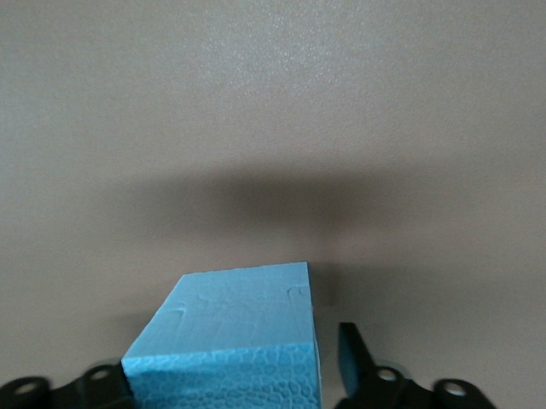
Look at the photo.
<question>Tell me how far the end effector's fingertips are from the blue block at <230, 341>. (Unit: meters) A rough figure will do.</question>
<answer>roughly 0.07 metres</answer>
